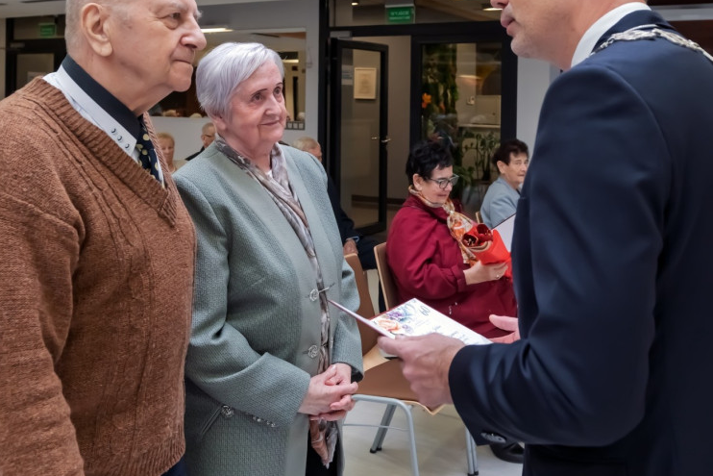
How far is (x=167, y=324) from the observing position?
1.36 metres

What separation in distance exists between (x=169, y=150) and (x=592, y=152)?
5.61m

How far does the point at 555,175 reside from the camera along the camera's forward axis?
3.28 feet

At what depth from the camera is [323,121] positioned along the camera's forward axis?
978 centimetres

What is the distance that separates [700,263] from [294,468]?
4.07 ft

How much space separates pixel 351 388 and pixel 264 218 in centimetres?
47

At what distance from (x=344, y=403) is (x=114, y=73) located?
103cm

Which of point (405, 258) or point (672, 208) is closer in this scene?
point (672, 208)

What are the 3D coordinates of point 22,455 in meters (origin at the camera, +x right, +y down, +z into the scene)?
(-0.46, 0.30, 1.13)

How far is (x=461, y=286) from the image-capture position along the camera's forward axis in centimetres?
355

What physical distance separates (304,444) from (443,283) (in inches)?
63.3

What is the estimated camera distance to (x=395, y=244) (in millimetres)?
3617

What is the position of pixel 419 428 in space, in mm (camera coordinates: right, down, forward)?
(320, 974, 4333)

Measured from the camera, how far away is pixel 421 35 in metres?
8.91

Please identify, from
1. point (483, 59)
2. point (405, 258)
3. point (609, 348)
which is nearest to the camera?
point (609, 348)

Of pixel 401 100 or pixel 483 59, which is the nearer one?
pixel 483 59

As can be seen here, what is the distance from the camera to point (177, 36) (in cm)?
137

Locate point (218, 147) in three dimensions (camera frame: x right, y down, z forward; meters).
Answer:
(-0.34, -0.22, 2.04)

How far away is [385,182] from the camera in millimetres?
10690

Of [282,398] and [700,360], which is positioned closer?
[700,360]

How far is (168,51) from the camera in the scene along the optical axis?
4.47 ft

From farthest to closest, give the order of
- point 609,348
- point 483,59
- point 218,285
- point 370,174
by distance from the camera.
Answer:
point 370,174, point 483,59, point 218,285, point 609,348

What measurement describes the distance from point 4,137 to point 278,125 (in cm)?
97
